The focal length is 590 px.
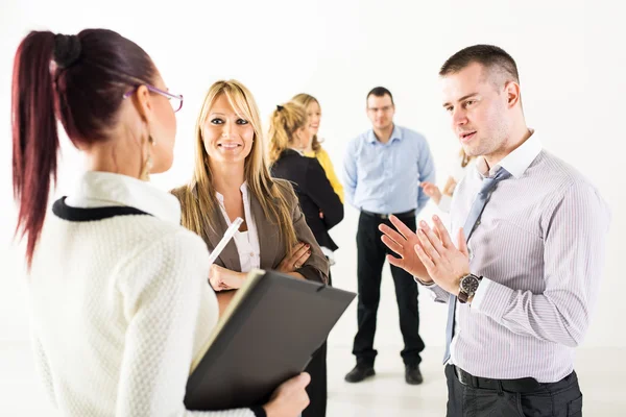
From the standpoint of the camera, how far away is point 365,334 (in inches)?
168

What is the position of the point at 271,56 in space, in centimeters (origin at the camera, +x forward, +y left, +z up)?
(515, 36, 133)

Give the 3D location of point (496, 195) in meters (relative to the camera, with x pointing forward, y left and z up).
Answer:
(1.71, -0.53, 0.04)

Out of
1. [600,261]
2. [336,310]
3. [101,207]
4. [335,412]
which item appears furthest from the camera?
[335,412]

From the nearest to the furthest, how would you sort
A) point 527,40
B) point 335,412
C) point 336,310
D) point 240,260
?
point 336,310 → point 240,260 → point 335,412 → point 527,40

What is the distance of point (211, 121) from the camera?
2.30 m

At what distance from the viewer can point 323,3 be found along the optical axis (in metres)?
5.09

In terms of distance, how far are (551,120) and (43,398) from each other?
438cm

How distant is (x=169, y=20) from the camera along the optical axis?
5.21m

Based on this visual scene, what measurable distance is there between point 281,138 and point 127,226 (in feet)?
8.65

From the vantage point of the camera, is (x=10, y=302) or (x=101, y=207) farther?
(x=10, y=302)

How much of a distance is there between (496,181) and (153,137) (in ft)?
3.59

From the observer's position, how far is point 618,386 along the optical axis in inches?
155

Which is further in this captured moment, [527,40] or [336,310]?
[527,40]

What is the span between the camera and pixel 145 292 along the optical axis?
834 mm

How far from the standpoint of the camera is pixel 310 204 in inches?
134

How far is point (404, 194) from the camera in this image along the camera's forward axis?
4.43m

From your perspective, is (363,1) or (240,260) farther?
(363,1)

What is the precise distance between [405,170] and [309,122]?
3.14ft

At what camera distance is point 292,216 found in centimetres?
230

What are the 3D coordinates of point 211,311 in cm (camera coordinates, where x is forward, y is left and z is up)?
(94, 16, -16)

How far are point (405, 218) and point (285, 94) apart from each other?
5.19 feet

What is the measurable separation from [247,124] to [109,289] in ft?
4.95
